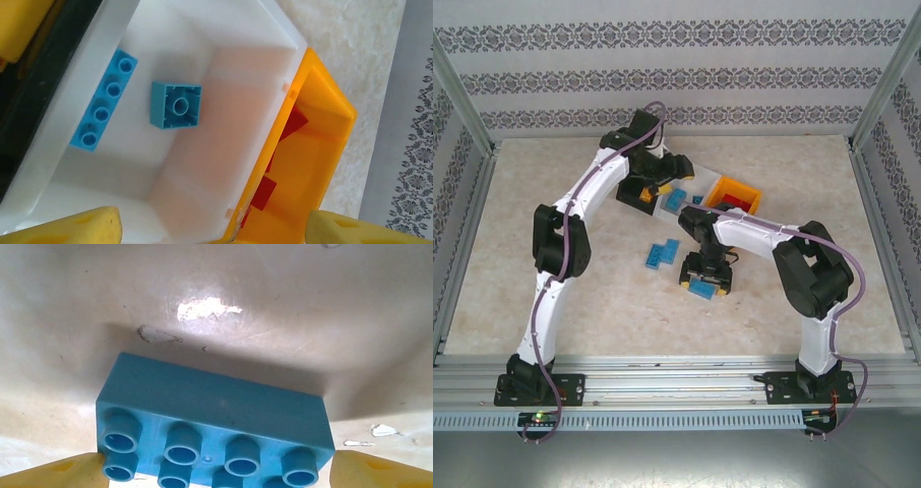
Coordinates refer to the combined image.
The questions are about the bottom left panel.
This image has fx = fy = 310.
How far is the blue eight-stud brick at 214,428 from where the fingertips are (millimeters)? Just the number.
21
